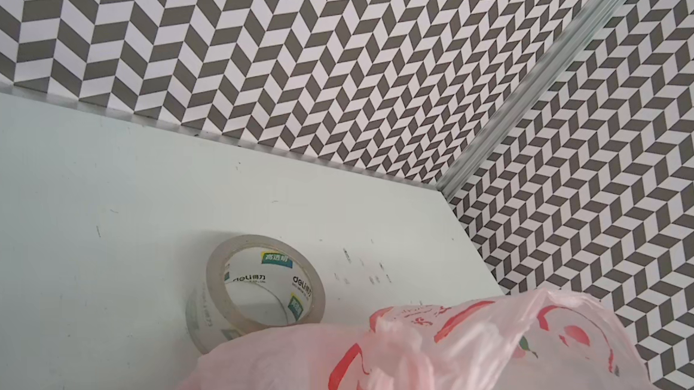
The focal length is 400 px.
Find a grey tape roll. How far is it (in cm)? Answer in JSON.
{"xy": [260, 290], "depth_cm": 37.4}
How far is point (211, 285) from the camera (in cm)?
30.0
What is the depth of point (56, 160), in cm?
34.3
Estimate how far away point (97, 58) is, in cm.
39.9
